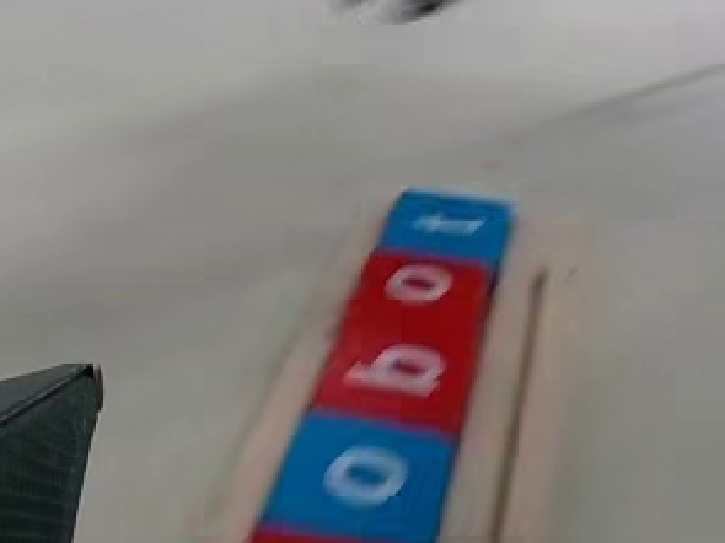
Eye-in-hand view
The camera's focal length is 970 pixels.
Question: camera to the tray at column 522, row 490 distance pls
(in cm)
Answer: Around 18.8 centimeters.

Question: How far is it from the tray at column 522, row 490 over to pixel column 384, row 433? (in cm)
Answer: Straight line: 3.0 centimeters.

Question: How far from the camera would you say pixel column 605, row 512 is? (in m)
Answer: Roughly 0.192 meters.

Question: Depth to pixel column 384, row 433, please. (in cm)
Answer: Close to 19.7 centimeters.

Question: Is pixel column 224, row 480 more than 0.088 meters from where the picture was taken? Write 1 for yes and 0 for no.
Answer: 1

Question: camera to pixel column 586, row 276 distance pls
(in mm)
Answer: 259 millimeters.

